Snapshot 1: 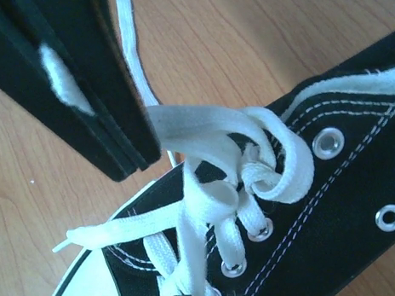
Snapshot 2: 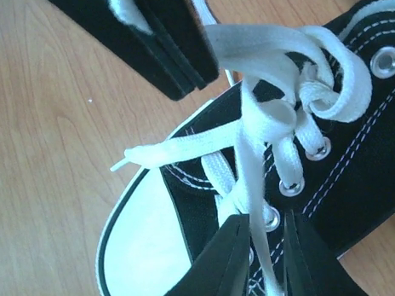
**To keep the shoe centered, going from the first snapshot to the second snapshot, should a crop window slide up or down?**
Up.

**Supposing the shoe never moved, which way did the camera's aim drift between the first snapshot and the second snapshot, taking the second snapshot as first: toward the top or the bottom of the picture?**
The top.

